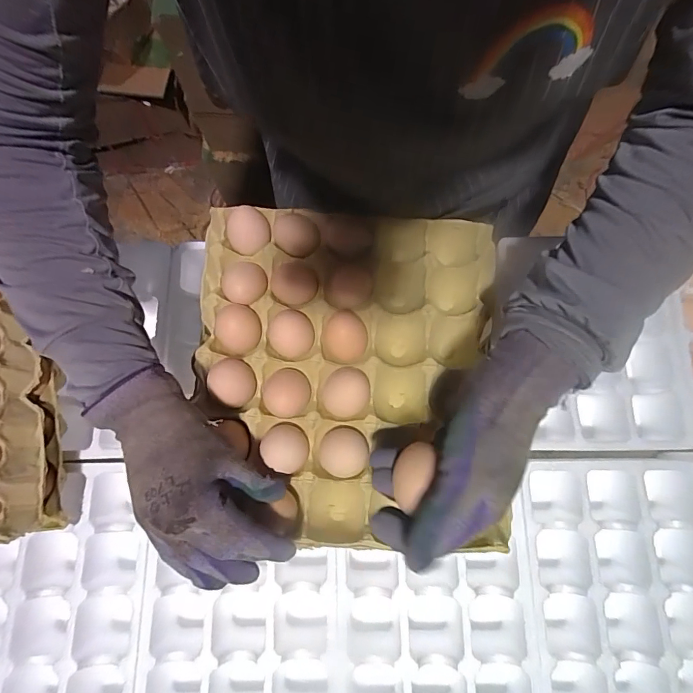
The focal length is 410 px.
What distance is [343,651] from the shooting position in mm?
380

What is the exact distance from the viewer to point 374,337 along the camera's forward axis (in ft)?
1.224

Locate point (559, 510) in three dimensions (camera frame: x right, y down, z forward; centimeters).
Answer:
(22.3, 17.2, 42.6)

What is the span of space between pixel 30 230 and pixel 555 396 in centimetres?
34.5

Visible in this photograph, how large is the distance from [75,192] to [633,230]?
37.0cm

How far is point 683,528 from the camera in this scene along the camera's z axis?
420 millimetres

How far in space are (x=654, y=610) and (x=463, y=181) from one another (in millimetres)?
448

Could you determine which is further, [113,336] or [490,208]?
[490,208]

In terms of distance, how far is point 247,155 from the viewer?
945 millimetres

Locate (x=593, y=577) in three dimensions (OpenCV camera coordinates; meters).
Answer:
(0.241, 0.226, 0.397)

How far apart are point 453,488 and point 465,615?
9.77 inches

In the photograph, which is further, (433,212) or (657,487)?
(657,487)

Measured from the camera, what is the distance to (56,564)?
44.7 centimetres

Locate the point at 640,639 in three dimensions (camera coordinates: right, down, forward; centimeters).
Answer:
(29.0, 28.9, 40.2)

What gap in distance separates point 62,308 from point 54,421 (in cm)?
18.2

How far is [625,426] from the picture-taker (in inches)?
17.25

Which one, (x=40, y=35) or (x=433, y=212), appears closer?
(x=40, y=35)

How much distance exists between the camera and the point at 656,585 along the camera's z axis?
0.391 metres

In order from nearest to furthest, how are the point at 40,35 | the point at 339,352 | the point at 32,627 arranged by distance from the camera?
1. the point at 40,35
2. the point at 339,352
3. the point at 32,627

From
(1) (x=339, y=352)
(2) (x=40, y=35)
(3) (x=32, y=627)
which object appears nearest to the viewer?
(2) (x=40, y=35)

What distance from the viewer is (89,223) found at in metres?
0.283

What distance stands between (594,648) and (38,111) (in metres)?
0.649

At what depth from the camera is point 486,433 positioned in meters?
0.228
